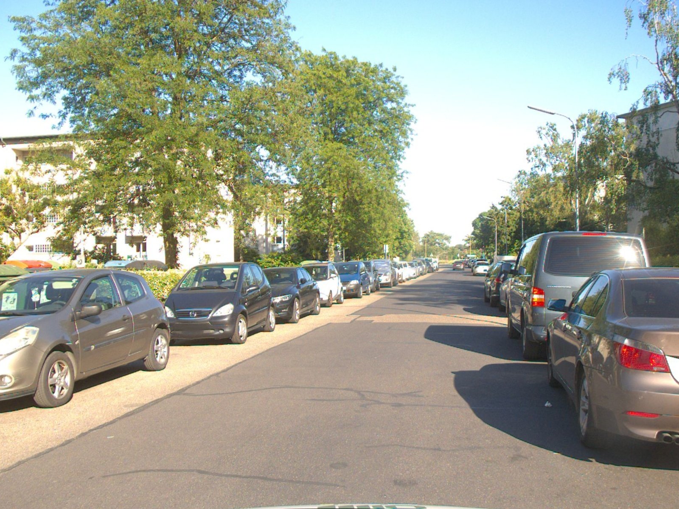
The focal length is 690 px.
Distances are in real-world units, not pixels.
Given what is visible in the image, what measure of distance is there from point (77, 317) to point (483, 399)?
4.76 meters

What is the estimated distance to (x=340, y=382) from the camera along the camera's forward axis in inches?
341

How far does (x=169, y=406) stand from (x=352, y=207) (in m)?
69.4

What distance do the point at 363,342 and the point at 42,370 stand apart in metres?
6.62

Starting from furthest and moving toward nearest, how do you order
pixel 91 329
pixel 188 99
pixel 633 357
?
pixel 188 99
pixel 91 329
pixel 633 357

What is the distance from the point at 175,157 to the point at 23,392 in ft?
65.9

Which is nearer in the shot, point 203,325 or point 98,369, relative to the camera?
point 98,369

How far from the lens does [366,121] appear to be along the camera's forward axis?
66893 mm

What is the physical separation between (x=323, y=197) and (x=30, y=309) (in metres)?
59.0

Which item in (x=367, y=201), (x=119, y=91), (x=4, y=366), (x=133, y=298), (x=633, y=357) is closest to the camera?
(x=633, y=357)

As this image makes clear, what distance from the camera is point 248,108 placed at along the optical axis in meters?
27.8

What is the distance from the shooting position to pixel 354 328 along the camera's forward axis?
15916 millimetres

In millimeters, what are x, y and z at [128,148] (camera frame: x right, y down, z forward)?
(-8074, -3865, 26198)

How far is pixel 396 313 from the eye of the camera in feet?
65.5

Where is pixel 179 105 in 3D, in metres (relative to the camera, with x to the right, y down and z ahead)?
(-7.43, -6.59, 31.74)

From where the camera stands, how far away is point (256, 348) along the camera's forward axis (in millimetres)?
12593

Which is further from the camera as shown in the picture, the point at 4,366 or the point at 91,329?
the point at 91,329

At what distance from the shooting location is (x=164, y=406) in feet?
24.7

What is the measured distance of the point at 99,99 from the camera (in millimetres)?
27741

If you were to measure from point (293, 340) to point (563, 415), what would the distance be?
7.39 m

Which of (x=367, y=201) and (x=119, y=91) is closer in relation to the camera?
(x=119, y=91)

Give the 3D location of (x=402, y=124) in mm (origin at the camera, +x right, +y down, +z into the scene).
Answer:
(6408, -12648, 69887)

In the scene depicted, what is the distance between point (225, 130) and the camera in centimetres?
2851
